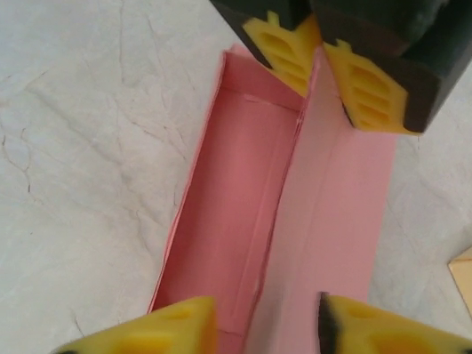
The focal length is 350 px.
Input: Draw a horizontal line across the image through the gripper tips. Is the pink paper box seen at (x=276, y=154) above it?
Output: Yes.
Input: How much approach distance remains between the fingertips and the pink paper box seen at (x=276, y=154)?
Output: Close to 151mm.
